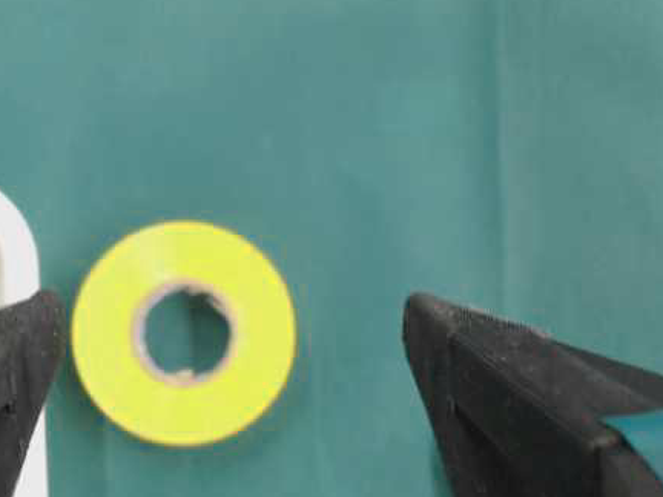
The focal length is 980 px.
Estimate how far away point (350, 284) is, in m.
0.346
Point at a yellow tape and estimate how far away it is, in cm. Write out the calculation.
Pixel: (181, 410)
Edge pixels: (182, 221), (182, 445)
Size in pixels = 445 - 221 = 224 px
Actual size ~ 7.5 cm
Depth = focal length * actual size / size in pixels = 980 * 7.5 / 224 = 32.8 cm
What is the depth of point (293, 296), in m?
0.347
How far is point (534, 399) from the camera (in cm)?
11.2
